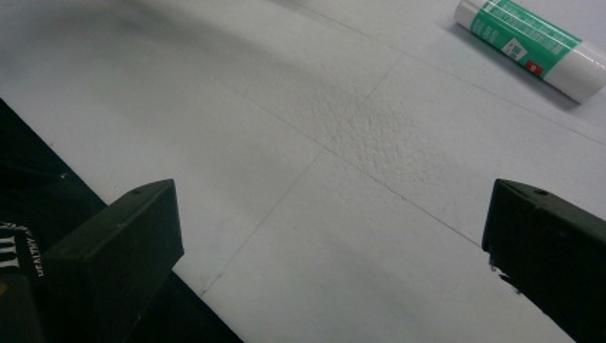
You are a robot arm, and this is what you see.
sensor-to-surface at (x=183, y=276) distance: 0.168 meters.
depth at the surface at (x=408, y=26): 0.226 meters.
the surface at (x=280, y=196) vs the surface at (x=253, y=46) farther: The surface at (x=253, y=46).
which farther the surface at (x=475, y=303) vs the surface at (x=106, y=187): The surface at (x=106, y=187).
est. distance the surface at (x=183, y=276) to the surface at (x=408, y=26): 0.224 meters.
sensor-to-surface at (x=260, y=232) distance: 0.175 meters.
